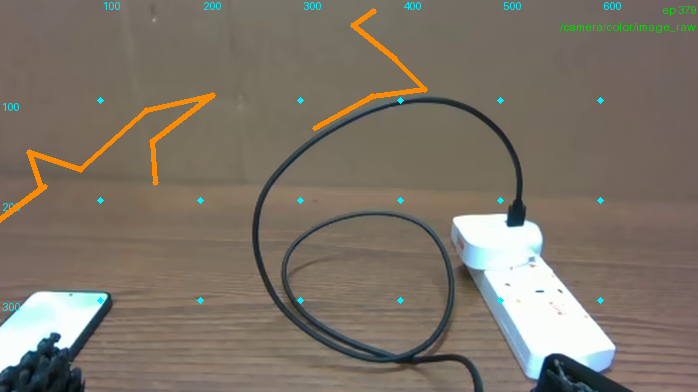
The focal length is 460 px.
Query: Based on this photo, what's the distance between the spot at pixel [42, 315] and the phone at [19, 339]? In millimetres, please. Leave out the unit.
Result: 29
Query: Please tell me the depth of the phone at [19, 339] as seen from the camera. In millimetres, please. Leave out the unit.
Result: 337
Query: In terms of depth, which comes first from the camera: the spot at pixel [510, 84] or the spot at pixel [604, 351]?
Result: spot at pixel [604, 351]
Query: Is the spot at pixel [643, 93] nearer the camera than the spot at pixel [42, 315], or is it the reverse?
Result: spot at pixel [42, 315]
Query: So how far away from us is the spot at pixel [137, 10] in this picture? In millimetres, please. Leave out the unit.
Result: 555
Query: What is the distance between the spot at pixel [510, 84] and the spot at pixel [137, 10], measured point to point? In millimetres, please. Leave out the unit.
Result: 464
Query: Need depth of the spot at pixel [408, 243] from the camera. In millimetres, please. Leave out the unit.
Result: 500
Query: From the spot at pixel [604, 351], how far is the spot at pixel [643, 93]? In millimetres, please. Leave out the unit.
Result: 369
